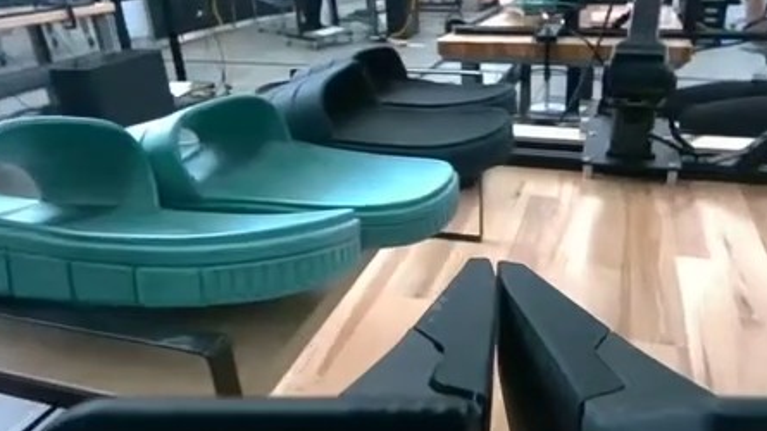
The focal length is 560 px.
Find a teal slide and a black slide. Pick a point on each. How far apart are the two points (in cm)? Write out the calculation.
Teal slide: pixel (74, 240), depth ≈ 20.2 cm
Black slide: pixel (328, 102), depth ≈ 40.5 cm
Offset in the image plane ≈ 9.5 cm
Depth offset = 40.5 - 20.2 = 20.3 cm
Distance = √(offset in the image plane² + depth offset²) = √(9.5² + 20.3²) = 22.4 cm
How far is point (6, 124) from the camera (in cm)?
22.5
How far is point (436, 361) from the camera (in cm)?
6.6
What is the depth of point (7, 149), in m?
0.23
